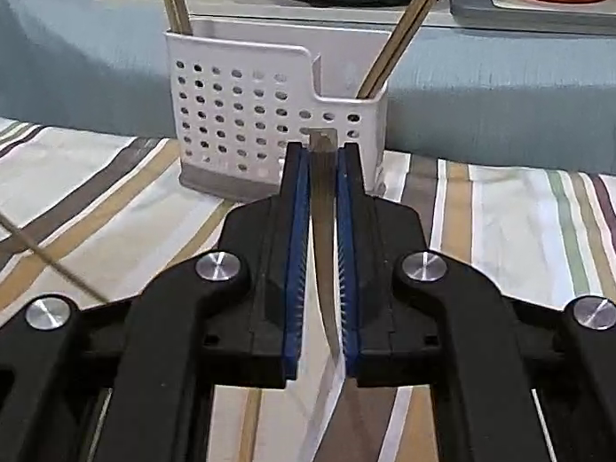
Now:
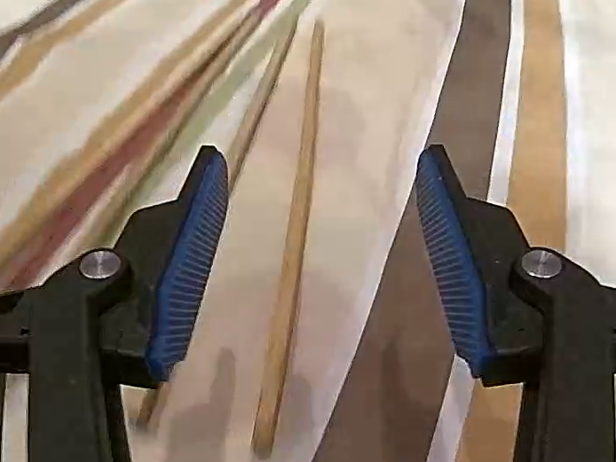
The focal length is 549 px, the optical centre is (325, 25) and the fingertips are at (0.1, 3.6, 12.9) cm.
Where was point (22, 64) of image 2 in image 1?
[20, 278]
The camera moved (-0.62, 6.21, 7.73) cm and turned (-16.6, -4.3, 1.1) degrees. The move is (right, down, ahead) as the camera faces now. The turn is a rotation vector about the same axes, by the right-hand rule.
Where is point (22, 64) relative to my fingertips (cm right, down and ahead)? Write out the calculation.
In image 1: (20, 278)
Lens distortion: too large to triangulate
Depth by eye ≈ 30.2 cm
Right of the camera ≈ -18.7 cm
Down from the camera ≈ 2.4 cm
Offset = (right, down, depth) - fingertips = (-18.7, 2.4, 30.2) - (0.1, 3.6, 12.9) = (-18.8, -1.2, 17.3) cm
Is that point where the fingertips would close? no
